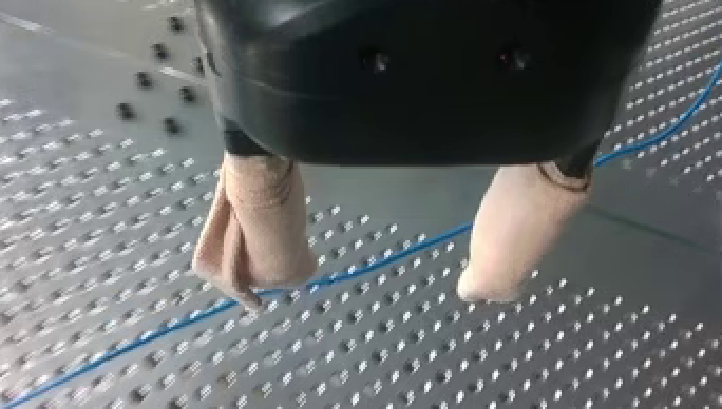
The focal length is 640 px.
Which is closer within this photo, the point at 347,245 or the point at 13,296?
the point at 13,296

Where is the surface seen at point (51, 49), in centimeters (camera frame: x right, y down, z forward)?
(-21.2, -10.6, 44.4)

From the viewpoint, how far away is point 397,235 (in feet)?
1.40

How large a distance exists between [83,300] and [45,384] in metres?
0.05

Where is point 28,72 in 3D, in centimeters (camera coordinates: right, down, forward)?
(-22.1, -8.8, 42.9)

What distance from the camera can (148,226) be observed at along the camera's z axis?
389 mm

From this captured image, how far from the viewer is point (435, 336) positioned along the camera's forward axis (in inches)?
15.49

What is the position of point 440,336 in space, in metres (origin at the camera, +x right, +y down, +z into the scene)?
(0.049, 0.082, 0.394)

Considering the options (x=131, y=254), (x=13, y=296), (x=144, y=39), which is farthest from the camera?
(x=144, y=39)

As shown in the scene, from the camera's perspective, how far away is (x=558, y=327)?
1.367 ft

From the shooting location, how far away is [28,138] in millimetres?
403

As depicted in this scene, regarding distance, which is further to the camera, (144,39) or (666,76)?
(666,76)

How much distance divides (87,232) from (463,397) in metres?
0.24

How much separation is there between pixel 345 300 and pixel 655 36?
0.42 metres

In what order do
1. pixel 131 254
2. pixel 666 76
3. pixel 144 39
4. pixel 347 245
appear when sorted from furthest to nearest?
1. pixel 666 76
2. pixel 144 39
3. pixel 347 245
4. pixel 131 254

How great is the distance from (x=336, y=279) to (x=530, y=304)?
0.430 ft

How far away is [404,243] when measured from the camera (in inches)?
16.72

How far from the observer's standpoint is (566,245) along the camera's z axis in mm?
454

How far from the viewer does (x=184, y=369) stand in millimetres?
348

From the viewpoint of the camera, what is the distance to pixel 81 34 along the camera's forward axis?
17.98 inches

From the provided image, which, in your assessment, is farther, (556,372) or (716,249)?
(716,249)

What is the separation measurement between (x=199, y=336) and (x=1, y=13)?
0.908 feet

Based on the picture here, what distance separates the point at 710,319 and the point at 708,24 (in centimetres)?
33.2
